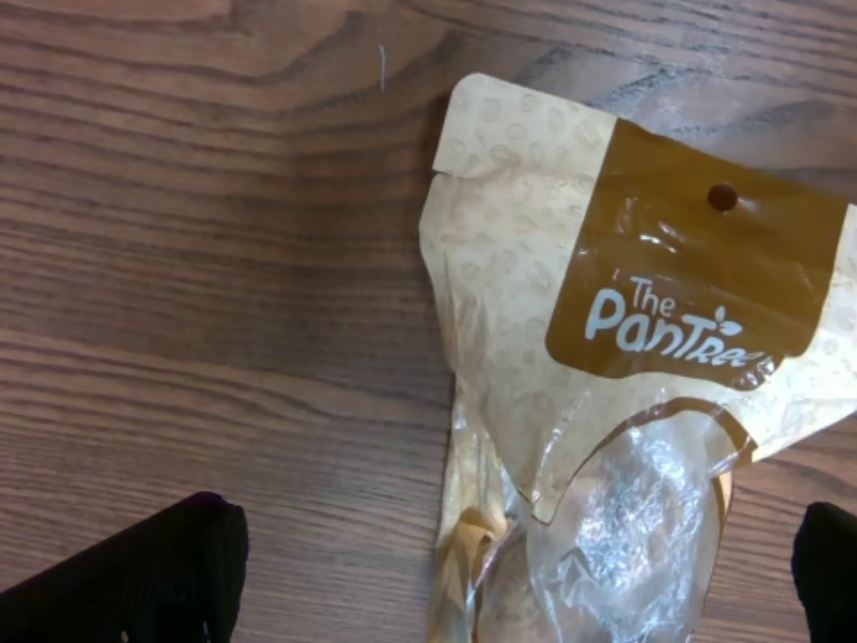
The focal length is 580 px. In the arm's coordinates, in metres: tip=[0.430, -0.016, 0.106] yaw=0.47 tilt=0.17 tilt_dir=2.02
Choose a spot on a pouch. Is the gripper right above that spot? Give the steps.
Pouch: pixel (691, 306)
Spot straight below the gripper: (510, 383)
Error right in the image ≈ 0.045 m
Error up in the image ≈ 0.023 m
Image right, in the arm's axes = (cos(yaw), sin(yaw)) = (cos(0.47), sin(0.47)) = (0.892, 0.453)
Image up, in the arm's axes = (-sin(yaw), cos(yaw)) = (-0.453, 0.892)
Move = error right · image right + error up · image up = 0.045 · (0.892, 0.453) + 0.023 · (-0.453, 0.892) = (0.030, 0.041) m
New position = tip + move = (0.430, -0.016) + (0.030, 0.041) = (0.460, 0.025) m
Length of the move = √(0.030² + 0.041²) = 0.051 m
Lined up (within 0.02 m)? 0.051 ≥ 0.02, so no
